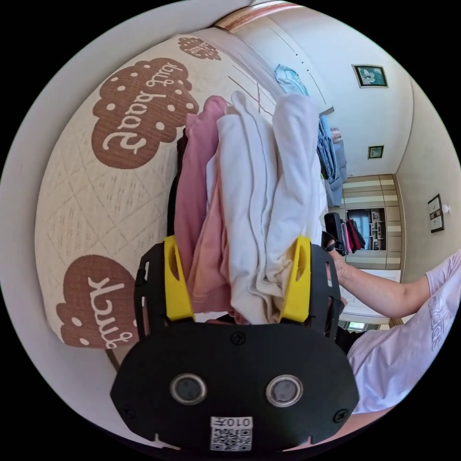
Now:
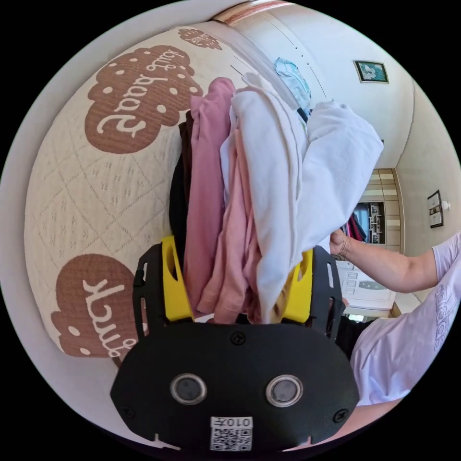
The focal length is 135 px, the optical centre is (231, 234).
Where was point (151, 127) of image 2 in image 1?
[151, 143]
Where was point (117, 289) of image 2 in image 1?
[118, 287]
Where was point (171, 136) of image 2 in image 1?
[169, 152]
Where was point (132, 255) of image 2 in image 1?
[128, 257]
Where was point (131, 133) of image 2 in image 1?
[133, 150]
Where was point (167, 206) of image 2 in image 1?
[163, 216]
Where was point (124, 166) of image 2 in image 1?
[127, 181]
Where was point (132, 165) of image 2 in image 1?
[134, 180]
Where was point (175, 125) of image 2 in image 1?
[173, 141]
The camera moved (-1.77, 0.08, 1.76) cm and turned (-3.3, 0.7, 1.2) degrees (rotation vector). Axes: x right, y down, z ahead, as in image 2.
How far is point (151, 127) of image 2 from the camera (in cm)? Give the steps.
Same point in image 1: (151, 143)
Lens distortion: too large to triangulate
Depth: about 11.8 cm
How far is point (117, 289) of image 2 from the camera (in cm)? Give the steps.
Same point in image 1: (118, 287)
Lens distortion: too large to triangulate
Depth: about 10.3 cm
